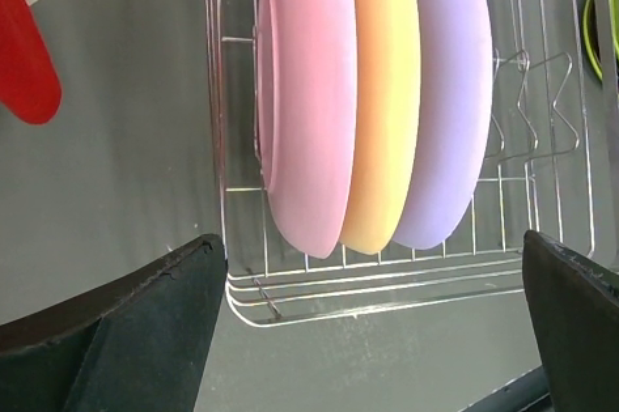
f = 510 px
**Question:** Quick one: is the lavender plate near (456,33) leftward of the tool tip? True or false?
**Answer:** false

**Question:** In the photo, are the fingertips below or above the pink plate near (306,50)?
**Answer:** The fingertips appear below the pink plate near (306,50) in the photo.

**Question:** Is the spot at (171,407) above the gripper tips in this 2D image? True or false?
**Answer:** False.

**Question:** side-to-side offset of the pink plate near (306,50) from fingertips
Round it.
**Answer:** Probably 3 cm to the left.

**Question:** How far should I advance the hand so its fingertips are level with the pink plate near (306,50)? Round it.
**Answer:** Roughly 10 cm.

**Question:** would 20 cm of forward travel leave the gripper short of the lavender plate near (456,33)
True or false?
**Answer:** false

